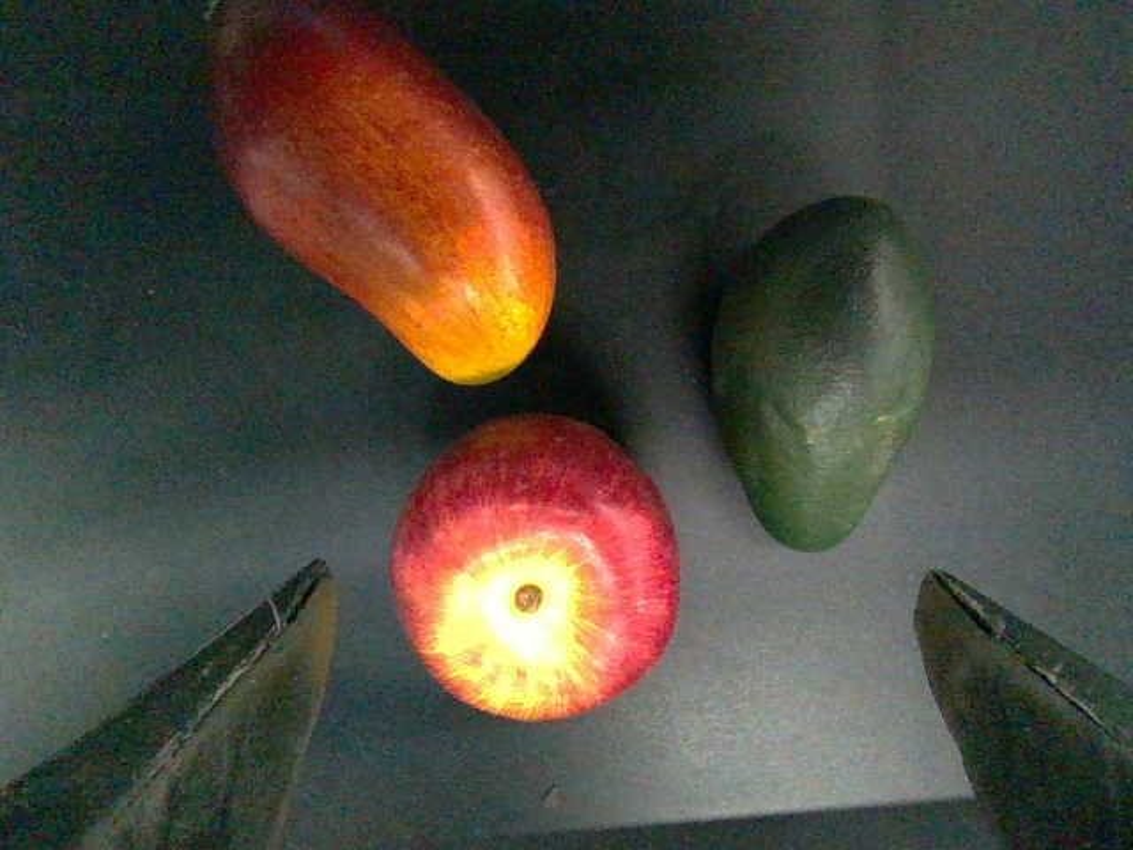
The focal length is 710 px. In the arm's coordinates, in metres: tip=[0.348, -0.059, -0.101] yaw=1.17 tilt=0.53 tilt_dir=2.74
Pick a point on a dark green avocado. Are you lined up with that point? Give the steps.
Dark green avocado: at (824, 372)
Going straight down, the gripper lands at: (599, 531)
Offset right in the picture ≈ 0.054 m
Offset up in the picture ≈ 0.038 m
Picture right, in the arm's axes = (cos(yaw), sin(yaw)) = (cos(1.17), sin(1.17)) = (0.390, 0.921)
Picture up, in the arm's axes = (-sin(yaw), cos(yaw)) = (-0.921, 0.390)
Move = offset right · picture right + offset up · picture up = 0.054 · (0.390, 0.921) + 0.038 · (-0.921, 0.390) = (-0.014, 0.065) m
Target = tip + move = (0.348, -0.059) + (-0.014, 0.065) = (0.334, 0.006) m
Distance to move = √((-0.014)² + 0.065²) = 0.066 m
Lined up (within 0.02 m)? 0.066 ≥ 0.02, so no
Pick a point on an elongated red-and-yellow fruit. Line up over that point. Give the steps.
Elongated red-and-yellow fruit: at (392, 177)
Going straight down, the gripper lands at: (599, 531)
Offset right in the picture ≈ -0.051 m
Offset up in the picture ≈ 0.084 m
Picture right, in the arm's axes = (cos(yaw), sin(yaw)) = (cos(1.17), sin(1.17)) = (0.390, 0.921)
Picture up, in the arm's axes = (-sin(yaw), cos(yaw)) = (-0.921, 0.390)
Move = offset right · picture right + offset up · picture up = -0.051 · (0.390, 0.921) + 0.084 · (-0.921, 0.390) = (-0.097, -0.014) m
Target = tip + move = (0.348, -0.059) + (-0.097, -0.014) = (0.251, -0.073) m
Distance to move = √((-0.097)² + (-0.014)²) = 0.098 m
Lined up before the move (within 0.02 m)? 0.098 ≥ 0.02, so no
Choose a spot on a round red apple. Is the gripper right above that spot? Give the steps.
Round red apple: at (535, 567)
Going straight down, the gripper lands at: (599, 531)
Offset right in the picture ≈ -0.015 m
Offset up in the picture ≈ -0.008 m
Picture right, in the arm's axes = (cos(yaw), sin(yaw)) = (cos(1.17), sin(1.17)) = (0.390, 0.921)
Picture up, in the arm's axes = (-sin(yaw), cos(yaw)) = (-0.921, 0.390)
Move = offset right · picture right + offset up · picture up = -0.015 · (0.390, 0.921) + (-0.008) · (-0.921, 0.390) = (0.002, -0.017) m
Target = tip + move = (0.348, -0.059) + (0.002, -0.017) = (0.350, -0.076) m
Distance to move = √(0.002² + (-0.017)²) = 0.017 m
Lined up (within 0.02 m)? 0.017 < 0.02, so yes
